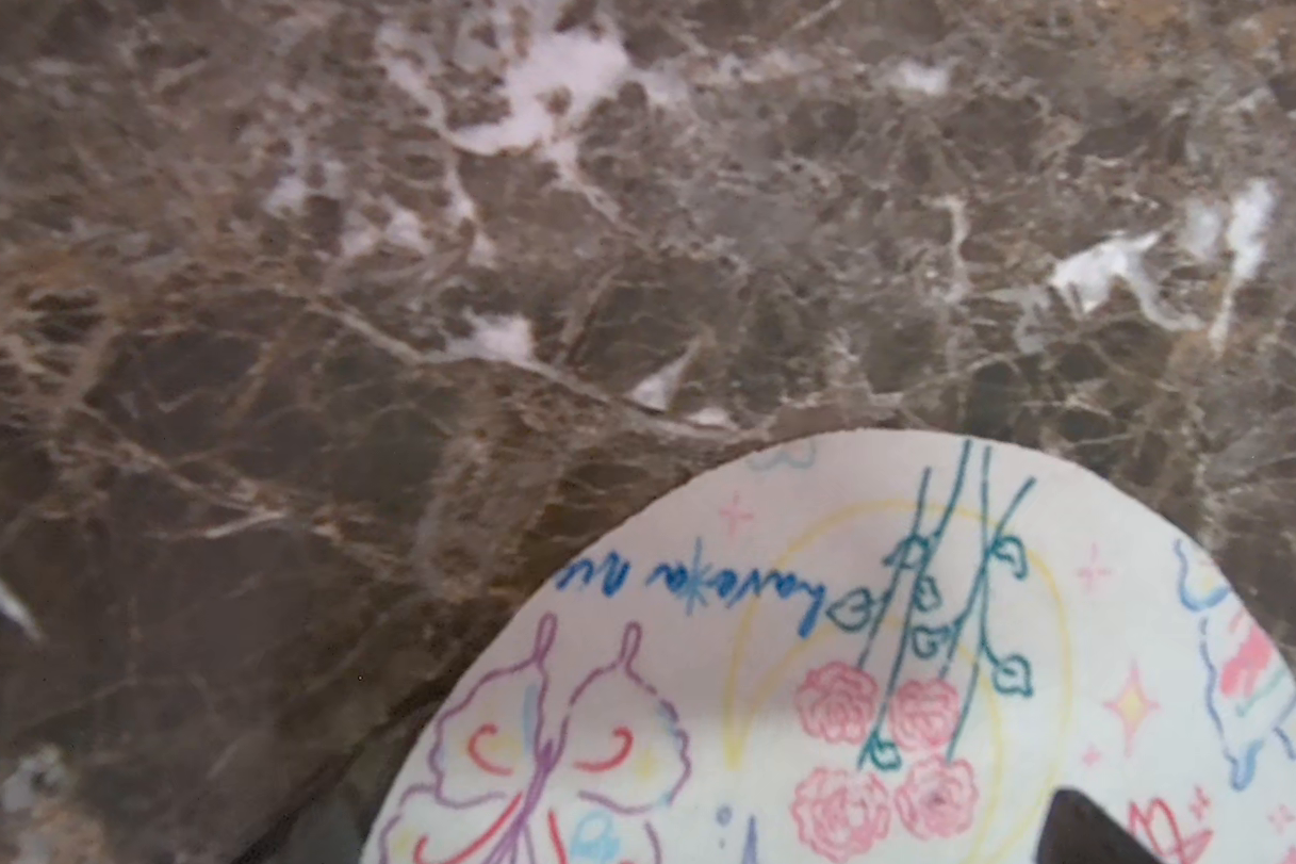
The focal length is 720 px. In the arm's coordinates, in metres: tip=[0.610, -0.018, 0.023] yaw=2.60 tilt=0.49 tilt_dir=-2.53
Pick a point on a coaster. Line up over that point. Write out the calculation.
Coaster: at (706, 836)
Going straight down, the gripper lands at: (691, 800)
Gap right in the image ≈ 0.002 m
Gap up in the image ≈ -0.006 m
Image right, in the arm's axes = (cos(yaw), sin(yaw)) = (cos(2.60), sin(2.60)) = (-0.857, 0.516)
Image up, in the arm's axes = (-sin(yaw), cos(yaw)) = (-0.516, -0.857)
Move = gap right × image right + gap up × image up = 0.002 × (-0.857, 0.516) + (-0.006) × (-0.516, -0.857) = (0.001, 0.006) m
New position = tip + move = (0.610, -0.018) + (0.001, 0.006) = (0.611, -0.012) m
Distance to move = √(0.001² + 0.006²) = 0.006 m
Lined up to begin with (within 0.02 m)? 0.006 < 0.02, so yes
